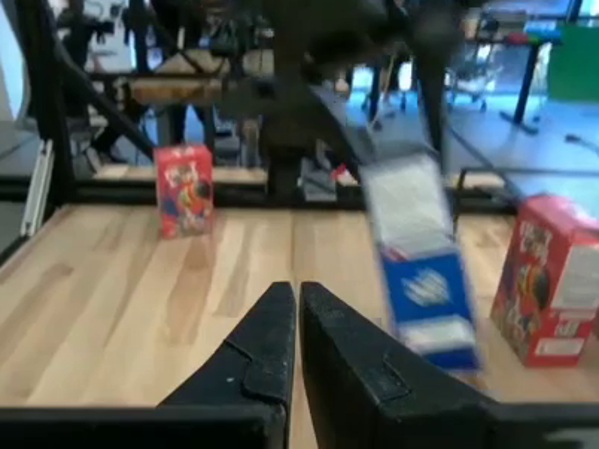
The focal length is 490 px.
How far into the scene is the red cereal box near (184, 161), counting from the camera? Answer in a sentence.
Along the camera's viewing axis, the red cereal box near (184, 161) is 0.644 m out.

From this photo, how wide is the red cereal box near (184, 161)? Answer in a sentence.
The real width of the red cereal box near (184, 161) is roughly 0.073 m.

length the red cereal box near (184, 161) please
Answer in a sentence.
From one end to the other, the red cereal box near (184, 161) is roughly 0.125 m.

